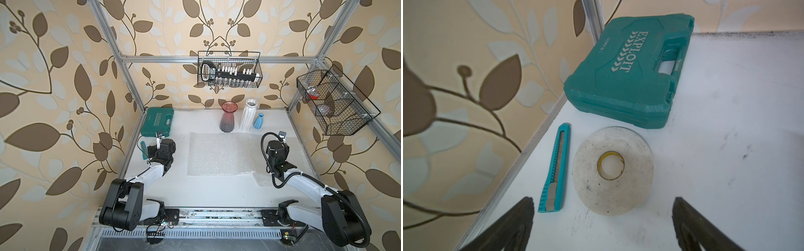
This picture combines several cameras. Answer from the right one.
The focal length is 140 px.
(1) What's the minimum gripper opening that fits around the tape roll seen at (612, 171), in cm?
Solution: 11.9 centimetres wide.
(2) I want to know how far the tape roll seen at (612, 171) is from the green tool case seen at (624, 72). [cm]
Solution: Best guess: 15.4 centimetres.
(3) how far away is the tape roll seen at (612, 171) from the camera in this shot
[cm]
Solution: I'd estimate 20.9 centimetres.
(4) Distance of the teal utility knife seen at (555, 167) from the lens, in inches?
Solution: 9.0 inches.
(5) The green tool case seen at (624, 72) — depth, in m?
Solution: The camera is 0.240 metres from the green tool case seen at (624, 72).
